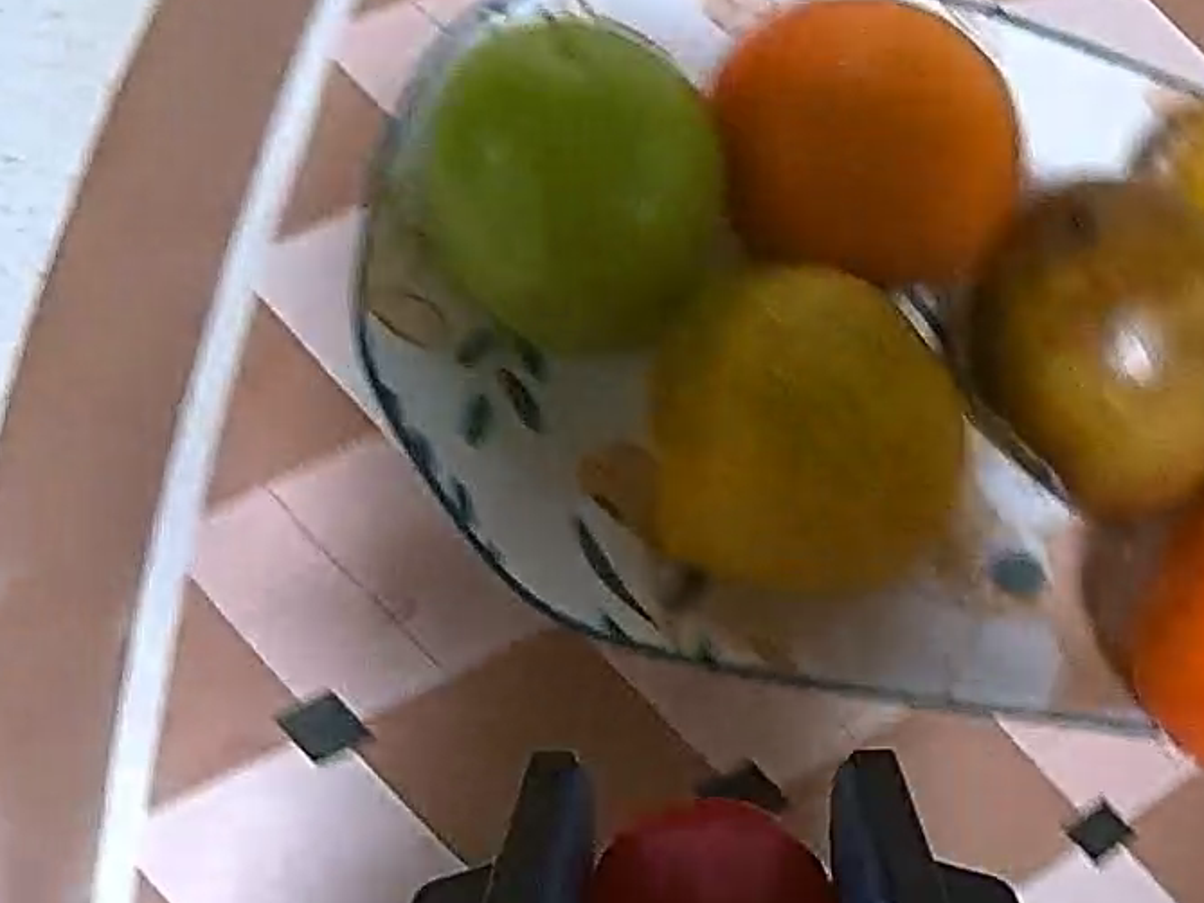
The span of the big green round fruit near (569, 144) from edge to edge is 0.052 metres.
